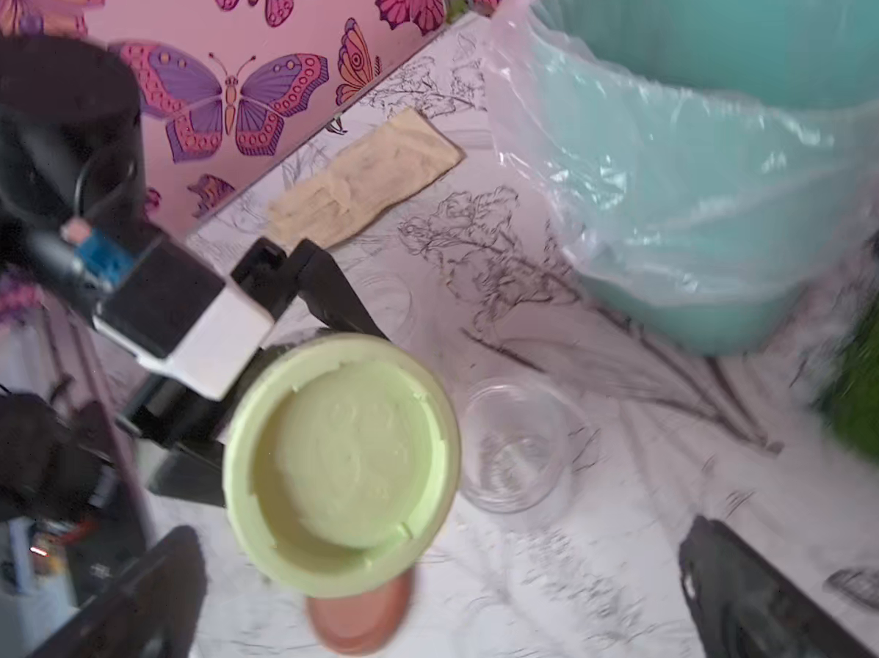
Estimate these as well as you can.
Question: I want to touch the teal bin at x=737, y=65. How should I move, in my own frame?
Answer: 23.9 cm right / 4.8 cm up / 37.6 cm forward.

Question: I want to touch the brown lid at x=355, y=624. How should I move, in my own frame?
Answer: 6.7 cm left / 29.3 cm down / 15.6 cm forward.

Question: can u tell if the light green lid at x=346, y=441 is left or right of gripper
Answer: Left.

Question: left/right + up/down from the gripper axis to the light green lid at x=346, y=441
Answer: 3.7 cm left / 4.3 cm down.

